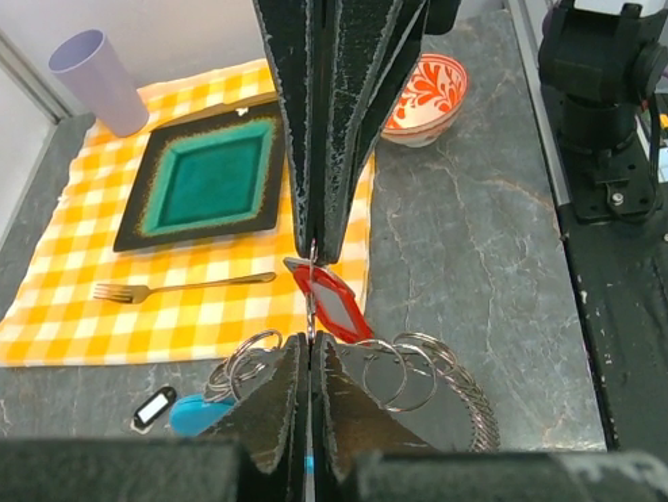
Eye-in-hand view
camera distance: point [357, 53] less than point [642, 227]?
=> yes
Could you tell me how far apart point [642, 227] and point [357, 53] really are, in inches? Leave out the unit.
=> 16.8
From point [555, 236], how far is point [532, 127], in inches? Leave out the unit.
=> 5.5
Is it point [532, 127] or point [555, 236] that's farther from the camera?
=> point [532, 127]
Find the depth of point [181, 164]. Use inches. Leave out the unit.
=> 26.8
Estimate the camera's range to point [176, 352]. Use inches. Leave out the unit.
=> 20.5
